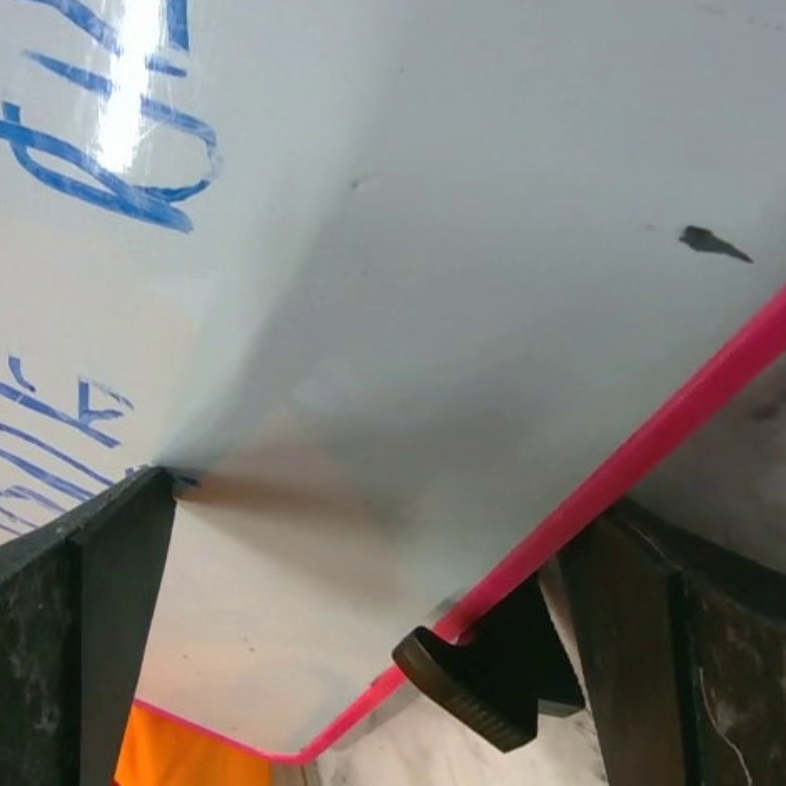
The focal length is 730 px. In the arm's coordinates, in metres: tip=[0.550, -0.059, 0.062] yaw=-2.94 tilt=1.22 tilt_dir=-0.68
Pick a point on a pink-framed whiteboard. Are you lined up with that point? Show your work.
Pink-framed whiteboard: pixel (429, 236)
Spot straight below the gripper: (364, 481)
Offset right in the picture ≈ 0.050 m
Offset up in the picture ≈ 0.042 m
Picture right, in the arm's axes = (cos(yaw), sin(yaw)) = (cos(-2.94), sin(-2.94)) = (-0.980, -0.200)
Picture up, in the arm's axes = (-sin(yaw), cos(yaw)) = (0.200, -0.980)
Move = offset right × picture right + offset up × picture up = 0.050 × (-0.980, -0.200) + 0.042 × (0.200, -0.980) = (-0.041, -0.051) m
New position = tip + move = (0.550, -0.059) + (-0.041, -0.051) = (0.509, -0.110) m
Distance to move = √((-0.041)² + (-0.051)²) = 0.065 m
Lined up (within 0.02 m)? 0.065 ≥ 0.02, so no
